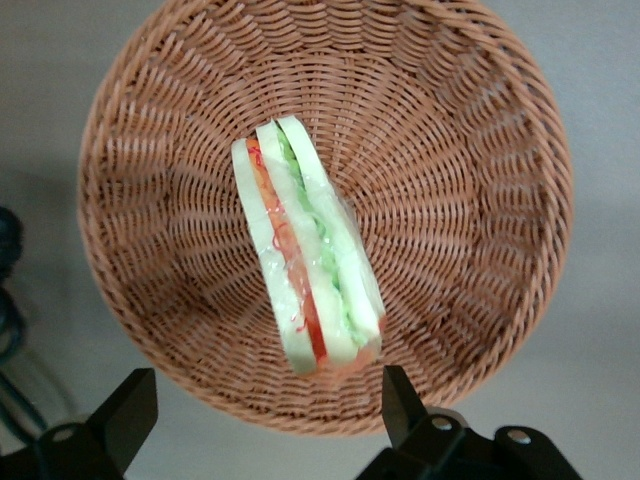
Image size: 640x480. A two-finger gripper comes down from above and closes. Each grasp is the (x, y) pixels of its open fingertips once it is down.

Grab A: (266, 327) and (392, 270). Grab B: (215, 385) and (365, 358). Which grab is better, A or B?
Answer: A

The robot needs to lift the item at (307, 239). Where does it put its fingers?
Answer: [[259, 299], [378, 249]]

